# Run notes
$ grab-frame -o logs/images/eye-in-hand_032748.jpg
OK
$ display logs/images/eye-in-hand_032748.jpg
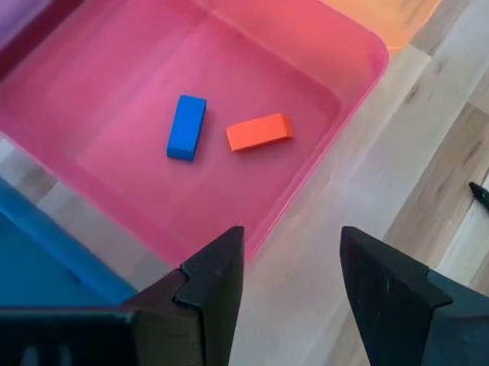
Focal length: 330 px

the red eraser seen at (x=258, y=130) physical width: 2 centimetres.
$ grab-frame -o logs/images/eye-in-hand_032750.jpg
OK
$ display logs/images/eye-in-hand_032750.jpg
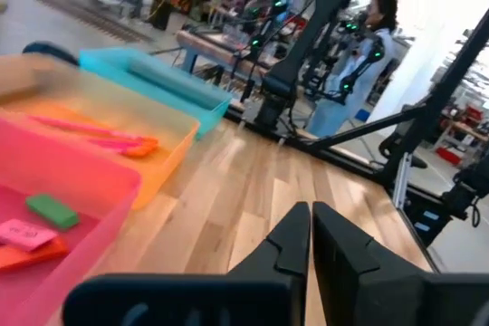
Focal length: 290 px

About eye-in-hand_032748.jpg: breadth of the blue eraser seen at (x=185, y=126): 2 centimetres.
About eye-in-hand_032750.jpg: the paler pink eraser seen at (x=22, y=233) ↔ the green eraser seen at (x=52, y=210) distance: 4 centimetres.
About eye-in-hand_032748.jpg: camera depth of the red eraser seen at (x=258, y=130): 25 centimetres.
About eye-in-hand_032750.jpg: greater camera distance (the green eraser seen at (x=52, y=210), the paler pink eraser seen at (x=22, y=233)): The green eraser.
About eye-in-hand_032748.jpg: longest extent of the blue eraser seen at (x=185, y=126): 5 centimetres.
